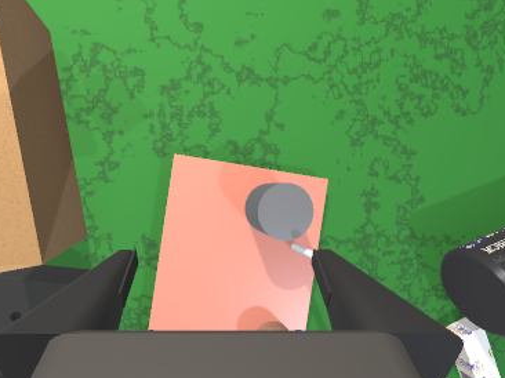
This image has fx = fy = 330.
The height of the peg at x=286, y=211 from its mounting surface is 4 centimetres.
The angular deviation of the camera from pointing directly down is 14°.
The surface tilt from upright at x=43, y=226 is 0°.
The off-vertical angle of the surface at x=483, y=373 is 89°.
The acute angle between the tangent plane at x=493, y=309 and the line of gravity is 0°.
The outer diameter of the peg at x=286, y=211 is 4 centimetres.
